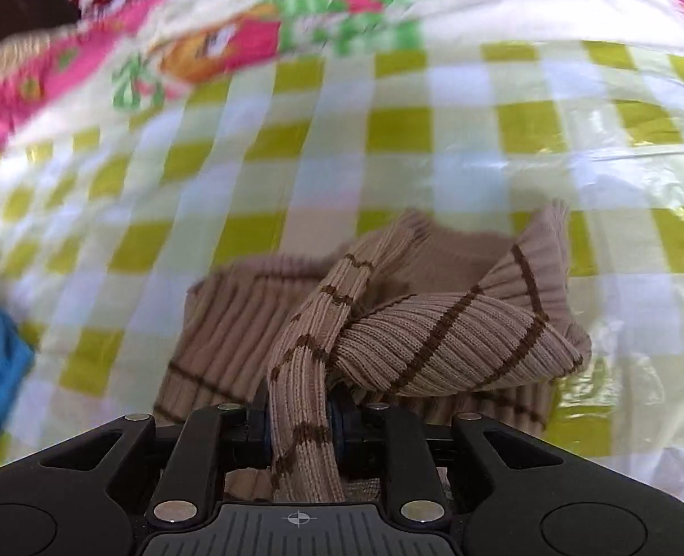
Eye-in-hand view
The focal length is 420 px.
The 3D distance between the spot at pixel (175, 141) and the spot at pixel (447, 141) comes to 11.4 in.
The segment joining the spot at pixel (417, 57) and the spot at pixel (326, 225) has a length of 8.7 in.
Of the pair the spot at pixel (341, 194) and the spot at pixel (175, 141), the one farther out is the spot at pixel (175, 141).
